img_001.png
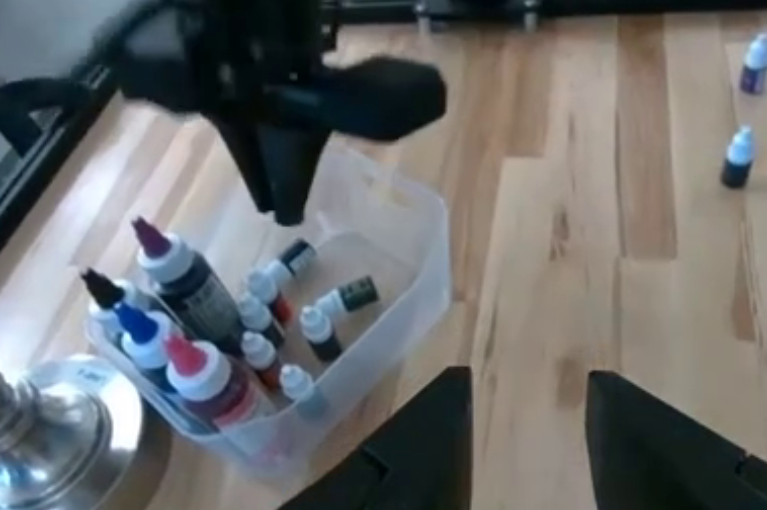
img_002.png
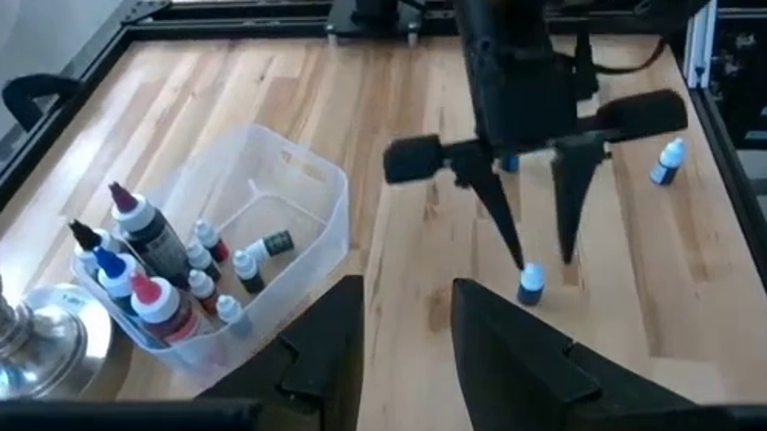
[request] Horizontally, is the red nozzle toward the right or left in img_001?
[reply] left
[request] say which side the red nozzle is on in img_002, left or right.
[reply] left
